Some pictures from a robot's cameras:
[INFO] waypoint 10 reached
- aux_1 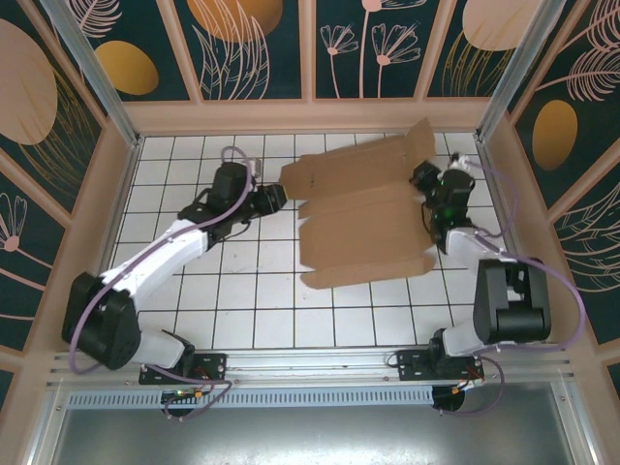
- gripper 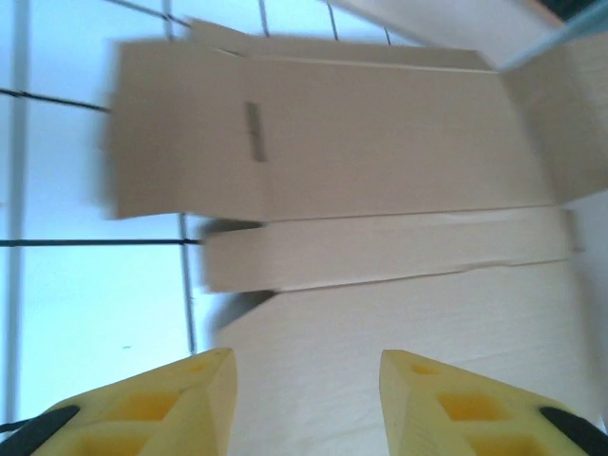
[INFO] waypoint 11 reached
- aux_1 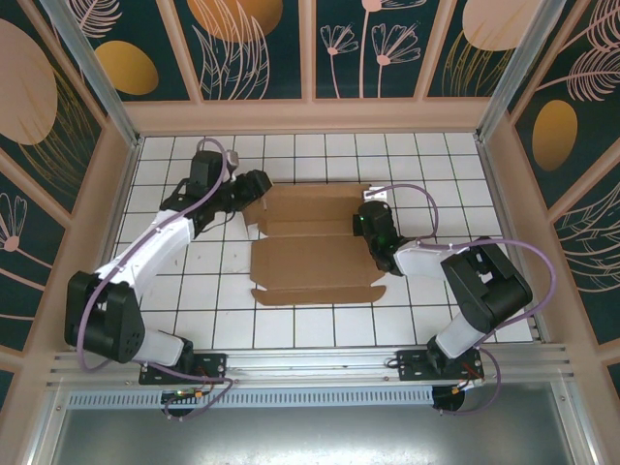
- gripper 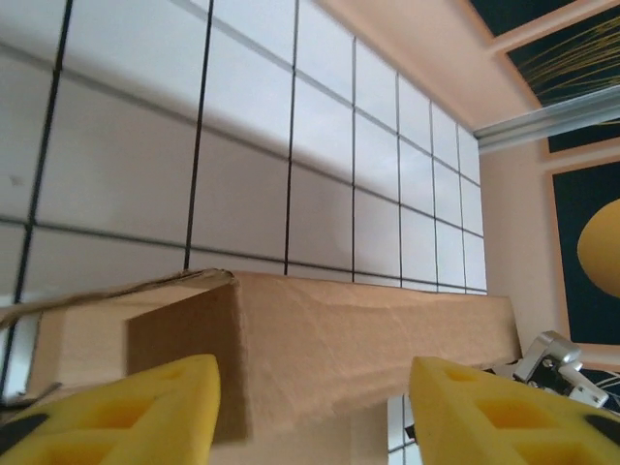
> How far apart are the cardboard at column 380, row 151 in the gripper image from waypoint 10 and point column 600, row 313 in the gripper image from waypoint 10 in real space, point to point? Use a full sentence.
Going straight from the cardboard at column 380, row 151 in the gripper image from waypoint 10 to point column 600, row 313 in the gripper image from waypoint 10 covers 0.265 metres.
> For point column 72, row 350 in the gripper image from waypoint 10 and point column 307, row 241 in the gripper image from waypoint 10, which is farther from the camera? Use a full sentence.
Comparing how far point column 72, row 350 in the gripper image from waypoint 10 and point column 307, row 241 in the gripper image from waypoint 10 are from the camera, the farther is point column 307, row 241 in the gripper image from waypoint 10.
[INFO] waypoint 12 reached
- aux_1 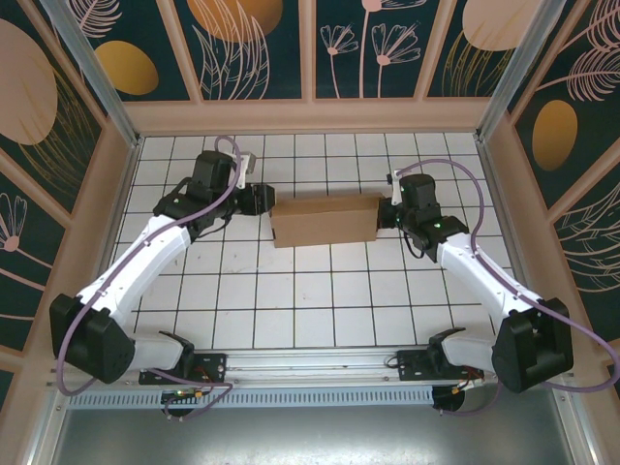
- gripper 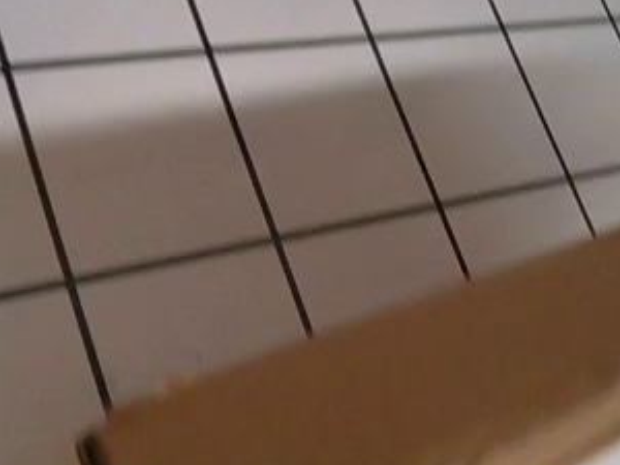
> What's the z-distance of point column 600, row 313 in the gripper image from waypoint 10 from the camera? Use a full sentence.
The depth of point column 600, row 313 in the gripper image from waypoint 10 is 0.356 metres.
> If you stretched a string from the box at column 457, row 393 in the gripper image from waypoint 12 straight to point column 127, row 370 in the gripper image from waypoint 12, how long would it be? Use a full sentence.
The straight-line distance between the box at column 457, row 393 in the gripper image from waypoint 12 and point column 127, row 370 in the gripper image from waypoint 12 is 0.186 metres.
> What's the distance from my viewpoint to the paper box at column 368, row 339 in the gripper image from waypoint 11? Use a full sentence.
The paper box at column 368, row 339 in the gripper image from waypoint 11 sits 0.150 metres from the camera.
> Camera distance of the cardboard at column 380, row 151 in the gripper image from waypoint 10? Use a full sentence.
The photo places the cardboard at column 380, row 151 in the gripper image from waypoint 10 at a depth of 0.329 metres.
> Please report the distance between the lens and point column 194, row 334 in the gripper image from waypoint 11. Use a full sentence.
Seen from the camera, point column 194, row 334 in the gripper image from waypoint 11 lies at a depth of 0.119 metres.
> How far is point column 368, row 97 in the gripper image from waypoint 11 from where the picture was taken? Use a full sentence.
The range from the camera to point column 368, row 97 in the gripper image from waypoint 11 is 0.491 metres.
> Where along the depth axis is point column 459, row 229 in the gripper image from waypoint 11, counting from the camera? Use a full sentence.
Along the camera's viewing axis, point column 459, row 229 in the gripper image from waypoint 11 is 0.646 metres out.
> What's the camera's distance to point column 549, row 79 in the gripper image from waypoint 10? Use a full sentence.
From the lens, point column 549, row 79 in the gripper image from waypoint 10 is about 0.380 metres away.
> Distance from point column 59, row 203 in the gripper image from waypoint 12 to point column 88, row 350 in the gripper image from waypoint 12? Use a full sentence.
distance from point column 88, row 350 in the gripper image from waypoint 12 to point column 59, row 203 in the gripper image from waypoint 12 is roughly 0.064 metres
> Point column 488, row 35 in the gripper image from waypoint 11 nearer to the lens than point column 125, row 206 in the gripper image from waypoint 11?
No
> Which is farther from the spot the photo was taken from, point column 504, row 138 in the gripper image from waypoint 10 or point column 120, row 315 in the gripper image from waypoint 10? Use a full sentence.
Measured from the camera, the farther of point column 504, row 138 in the gripper image from waypoint 10 and point column 120, row 315 in the gripper image from waypoint 10 is point column 504, row 138 in the gripper image from waypoint 10.
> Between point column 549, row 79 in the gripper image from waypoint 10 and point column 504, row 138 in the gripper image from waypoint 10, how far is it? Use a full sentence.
Between point column 504, row 138 in the gripper image from waypoint 10 and point column 549, row 79 in the gripper image from waypoint 10, the distance is 0.078 metres.
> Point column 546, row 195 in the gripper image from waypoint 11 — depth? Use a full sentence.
Looking through the camera, point column 546, row 195 in the gripper image from waypoint 11 is about 0.721 metres away.
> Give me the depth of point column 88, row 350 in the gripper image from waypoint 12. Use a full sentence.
From where the picture was taken, point column 88, row 350 in the gripper image from waypoint 12 is about 0.318 metres away.
